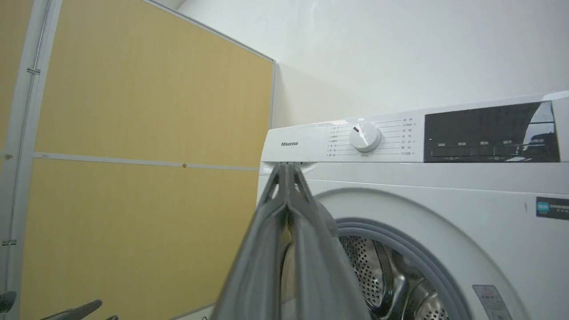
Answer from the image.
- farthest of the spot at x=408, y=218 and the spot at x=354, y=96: spot at x=354, y=96
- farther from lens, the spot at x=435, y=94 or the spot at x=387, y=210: spot at x=435, y=94
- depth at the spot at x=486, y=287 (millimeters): 293
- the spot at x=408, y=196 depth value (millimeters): 367
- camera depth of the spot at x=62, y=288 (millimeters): 721
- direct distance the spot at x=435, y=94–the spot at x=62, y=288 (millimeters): 1530
